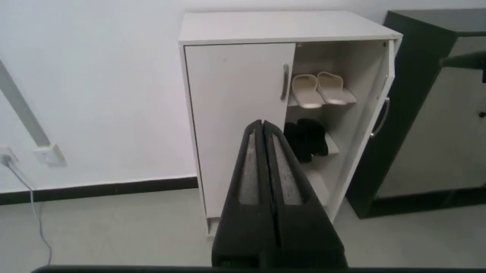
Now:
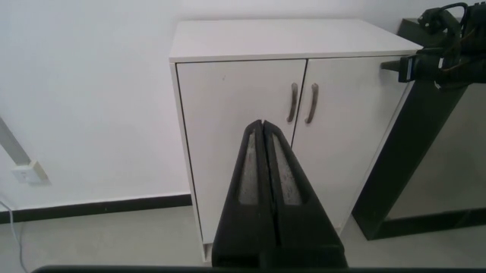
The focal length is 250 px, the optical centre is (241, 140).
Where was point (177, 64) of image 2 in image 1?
[185, 46]
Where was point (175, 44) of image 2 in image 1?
[184, 31]
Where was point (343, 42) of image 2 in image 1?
[329, 29]
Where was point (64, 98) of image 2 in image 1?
[82, 85]
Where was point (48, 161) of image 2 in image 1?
[65, 143]
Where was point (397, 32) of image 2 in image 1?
[383, 23]
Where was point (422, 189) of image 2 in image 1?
[408, 168]
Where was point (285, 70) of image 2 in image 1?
[278, 53]
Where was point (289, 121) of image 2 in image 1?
[282, 99]
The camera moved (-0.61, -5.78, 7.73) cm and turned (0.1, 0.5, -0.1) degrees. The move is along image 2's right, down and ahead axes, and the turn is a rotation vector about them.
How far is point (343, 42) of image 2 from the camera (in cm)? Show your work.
Match in image 1: (329, 29)
Lens distortion: small
Without the rotation = (329, 29) rotated by (-0.1, -0.5, 0.1) degrees = (327, 30)
Parallax in x = 327 - 343 = -16 px
Pixels from centre = 327 - 241 = 86 px
Depth = (focal length · move right - pixels from centre · move ahead) / parallax = (250 · (-0.61) - 86 · 7.73) / (-16) = (-152.5 - 664.78) / (-16) = -817.28 / (-16) = 51.1 cm
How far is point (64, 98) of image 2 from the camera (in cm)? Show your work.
Match in image 1: (82, 85)
Lens distortion: small
Without the rotation = (82, 85) rotated by (-0.1, -0.5, 0.1) degrees = (79, 85)
Parallax in x = 79 - 64 = 15 px
Pixels from centre = 79 - 241 = -162 px
Depth = (focal length · move right - pixels from centre · move ahead) / parallax = (250 · (-0.61) - (-162) · 7.73) / 15 = (-152.5 - (-1252.26)) / 15 = 1099.76 / 15 = 73.3 cm
